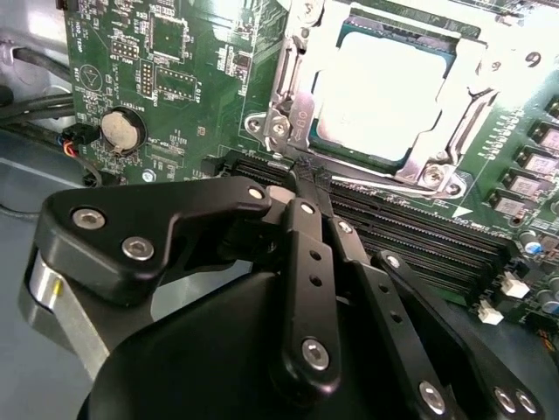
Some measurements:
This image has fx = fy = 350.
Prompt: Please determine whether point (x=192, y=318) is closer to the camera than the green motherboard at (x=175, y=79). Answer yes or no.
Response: Yes.

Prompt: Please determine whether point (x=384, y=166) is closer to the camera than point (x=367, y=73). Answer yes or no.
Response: No.

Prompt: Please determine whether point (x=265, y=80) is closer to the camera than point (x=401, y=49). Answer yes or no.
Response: No.

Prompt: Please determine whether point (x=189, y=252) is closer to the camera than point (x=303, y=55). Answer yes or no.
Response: Yes.

